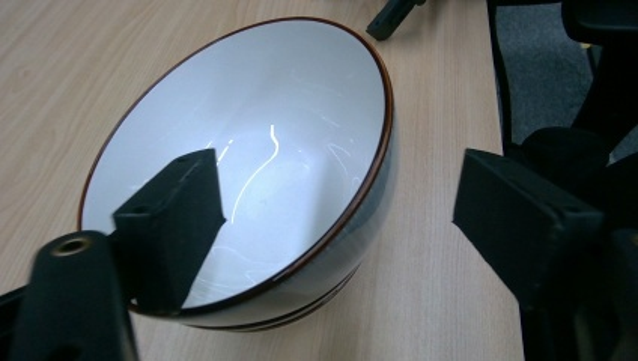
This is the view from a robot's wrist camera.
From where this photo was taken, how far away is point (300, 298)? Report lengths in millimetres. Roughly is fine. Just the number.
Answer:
121
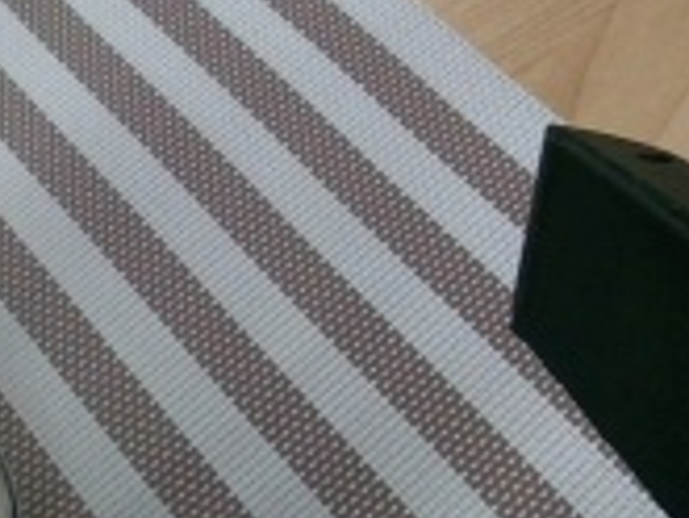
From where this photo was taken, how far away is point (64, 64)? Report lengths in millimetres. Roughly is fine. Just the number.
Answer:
202
